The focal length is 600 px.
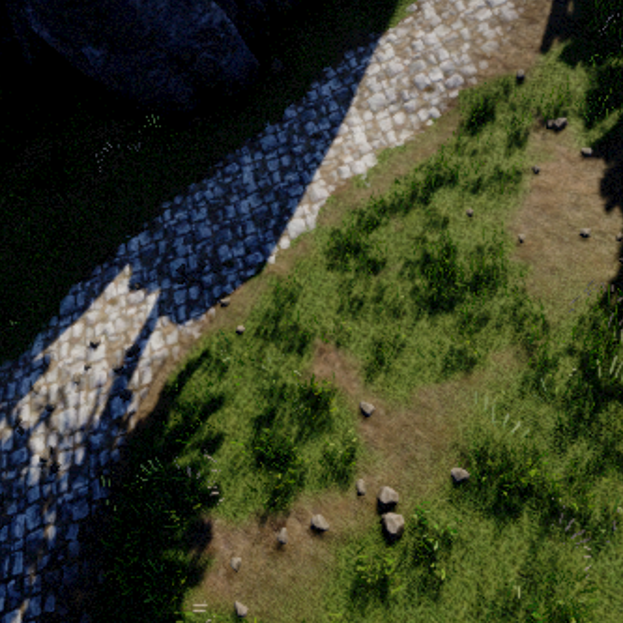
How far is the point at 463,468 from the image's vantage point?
34.2ft

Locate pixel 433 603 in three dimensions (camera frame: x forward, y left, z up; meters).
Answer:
(9.70, -1.62, -4.04)

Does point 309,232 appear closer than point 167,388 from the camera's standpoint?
No

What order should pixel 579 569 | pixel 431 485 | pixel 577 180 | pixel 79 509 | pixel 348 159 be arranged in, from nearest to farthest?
pixel 579 569 → pixel 431 485 → pixel 79 509 → pixel 577 180 → pixel 348 159

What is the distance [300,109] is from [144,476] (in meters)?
9.25

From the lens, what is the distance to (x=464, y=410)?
1080 centimetres

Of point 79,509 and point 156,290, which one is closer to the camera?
point 79,509

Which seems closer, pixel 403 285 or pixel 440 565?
pixel 440 565

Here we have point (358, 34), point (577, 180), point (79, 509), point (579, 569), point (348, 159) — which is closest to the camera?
point (579, 569)

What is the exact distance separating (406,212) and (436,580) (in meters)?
6.62

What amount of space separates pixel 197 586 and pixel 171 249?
6716 mm

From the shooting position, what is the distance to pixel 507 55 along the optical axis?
13.7 meters

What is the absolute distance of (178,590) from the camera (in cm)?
1018

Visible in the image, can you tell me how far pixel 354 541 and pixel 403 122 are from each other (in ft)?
28.8

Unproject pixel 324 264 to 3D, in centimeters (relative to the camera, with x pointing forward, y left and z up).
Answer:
(1253, -21, 104)

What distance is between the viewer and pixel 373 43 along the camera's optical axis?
1496cm

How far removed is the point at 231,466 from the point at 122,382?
2.92m

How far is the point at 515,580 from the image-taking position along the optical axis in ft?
31.8

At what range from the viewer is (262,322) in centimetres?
1218

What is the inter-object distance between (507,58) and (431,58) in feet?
5.46

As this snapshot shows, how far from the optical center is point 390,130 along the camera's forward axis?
1381cm

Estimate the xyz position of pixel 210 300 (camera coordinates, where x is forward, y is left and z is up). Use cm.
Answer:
(1263, 219, 30)

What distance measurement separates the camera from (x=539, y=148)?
12866mm
